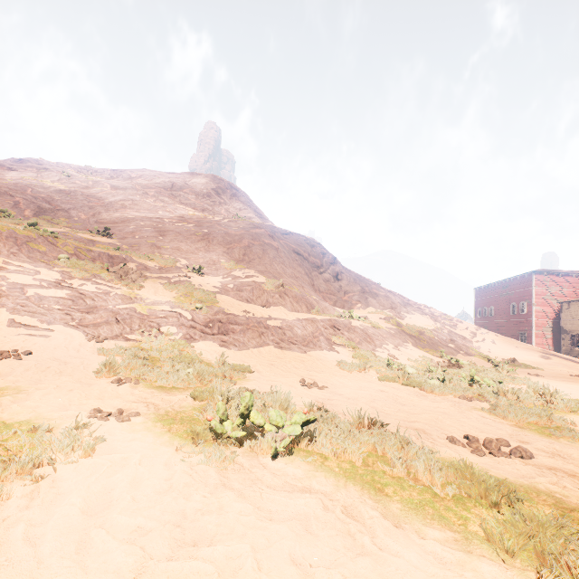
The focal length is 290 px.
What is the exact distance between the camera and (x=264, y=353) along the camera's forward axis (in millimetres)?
8781

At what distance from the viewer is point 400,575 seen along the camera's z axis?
5.06ft

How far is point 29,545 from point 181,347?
20.2 ft

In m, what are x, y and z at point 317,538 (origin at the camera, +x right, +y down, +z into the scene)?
(0.17, 1.51, 1.76)

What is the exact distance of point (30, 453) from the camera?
240 cm

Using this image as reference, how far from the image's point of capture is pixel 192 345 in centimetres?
792

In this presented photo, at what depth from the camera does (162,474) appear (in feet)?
7.45

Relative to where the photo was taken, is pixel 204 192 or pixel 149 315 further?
pixel 204 192

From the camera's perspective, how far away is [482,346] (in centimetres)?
2305

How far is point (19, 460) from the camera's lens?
218 centimetres

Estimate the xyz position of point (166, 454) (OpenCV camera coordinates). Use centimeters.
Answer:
(-111, 148, 259)

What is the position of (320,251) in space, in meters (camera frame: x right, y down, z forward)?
(2.96, -3.65, 27.47)

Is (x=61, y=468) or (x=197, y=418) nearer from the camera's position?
(x=61, y=468)

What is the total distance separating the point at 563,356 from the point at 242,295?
1036 inches

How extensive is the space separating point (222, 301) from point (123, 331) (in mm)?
4401

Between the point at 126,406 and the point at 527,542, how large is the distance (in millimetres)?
4148

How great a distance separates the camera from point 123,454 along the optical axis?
8.17 ft

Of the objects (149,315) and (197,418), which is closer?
(197,418)

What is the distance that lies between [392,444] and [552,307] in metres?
45.8

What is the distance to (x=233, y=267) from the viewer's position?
16.5 m

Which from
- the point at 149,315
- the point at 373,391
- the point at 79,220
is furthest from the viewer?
the point at 79,220

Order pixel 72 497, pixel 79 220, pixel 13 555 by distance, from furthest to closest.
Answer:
pixel 79 220 → pixel 72 497 → pixel 13 555

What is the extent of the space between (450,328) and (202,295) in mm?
23378
